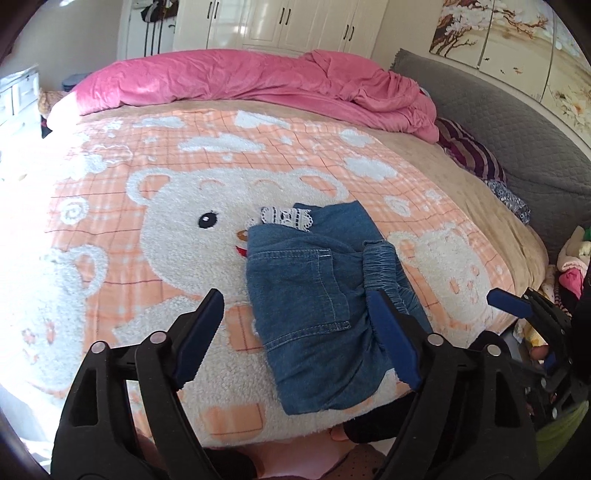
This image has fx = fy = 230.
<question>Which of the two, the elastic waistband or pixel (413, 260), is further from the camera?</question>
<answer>pixel (413, 260)</answer>
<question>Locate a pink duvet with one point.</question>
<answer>(259, 81)</answer>
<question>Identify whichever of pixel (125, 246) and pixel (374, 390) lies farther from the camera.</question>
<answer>pixel (125, 246)</answer>
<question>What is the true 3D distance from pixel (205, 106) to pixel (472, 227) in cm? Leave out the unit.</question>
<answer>86</answer>
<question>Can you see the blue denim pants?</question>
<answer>Yes.</answer>
